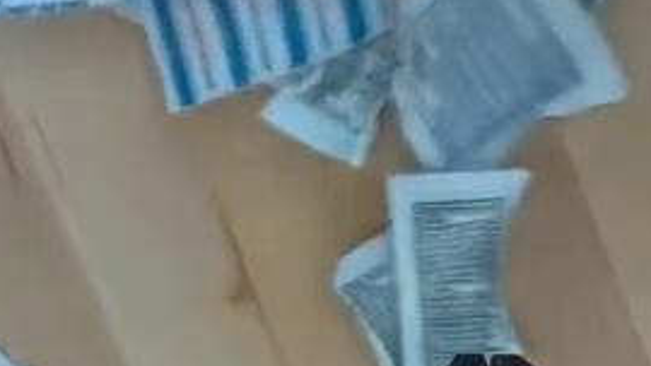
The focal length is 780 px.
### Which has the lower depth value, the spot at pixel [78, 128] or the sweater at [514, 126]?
I don't see the sweater anywhere in the frame.

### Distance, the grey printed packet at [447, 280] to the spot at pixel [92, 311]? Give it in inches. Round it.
Estimated: 4in.

